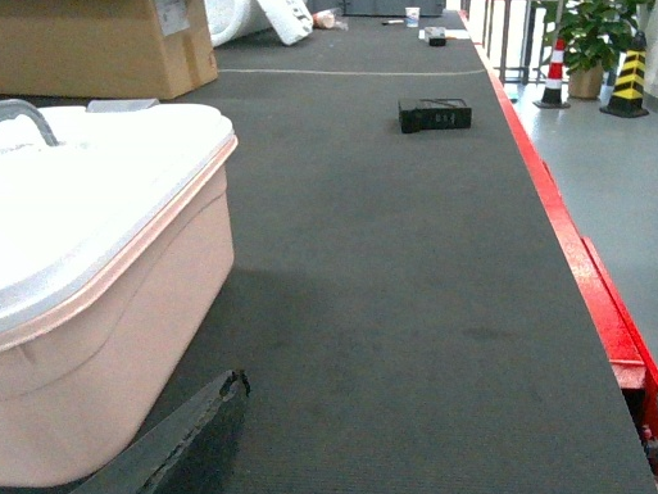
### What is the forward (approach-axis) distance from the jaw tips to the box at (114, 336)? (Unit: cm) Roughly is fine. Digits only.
16

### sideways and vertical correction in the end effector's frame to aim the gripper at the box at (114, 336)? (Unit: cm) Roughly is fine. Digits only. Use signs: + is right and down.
(-18, 11)

